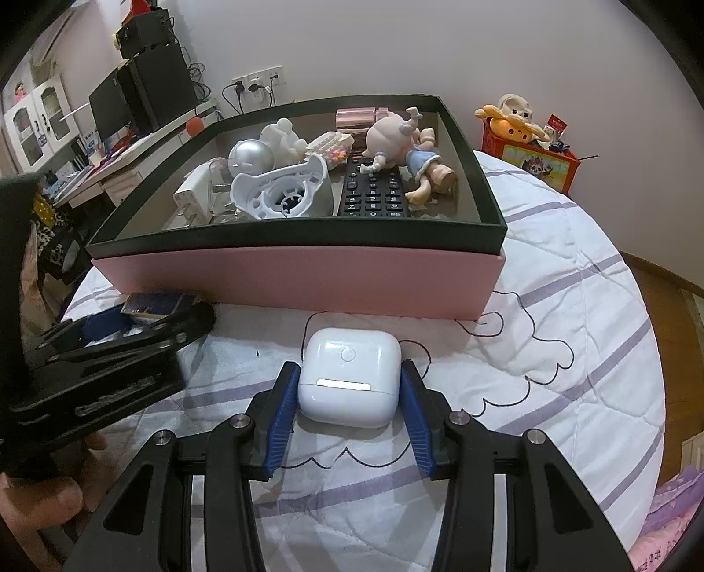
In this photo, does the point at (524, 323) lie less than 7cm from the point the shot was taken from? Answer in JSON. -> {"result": false}
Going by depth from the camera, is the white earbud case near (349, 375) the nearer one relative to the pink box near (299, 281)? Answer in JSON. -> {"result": true}
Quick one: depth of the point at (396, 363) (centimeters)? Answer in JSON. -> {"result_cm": 10.8}
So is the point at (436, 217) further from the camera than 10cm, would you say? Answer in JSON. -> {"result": true}
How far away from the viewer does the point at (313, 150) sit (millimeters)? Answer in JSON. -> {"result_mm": 205}
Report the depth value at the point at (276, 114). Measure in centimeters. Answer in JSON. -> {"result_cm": 25.4}
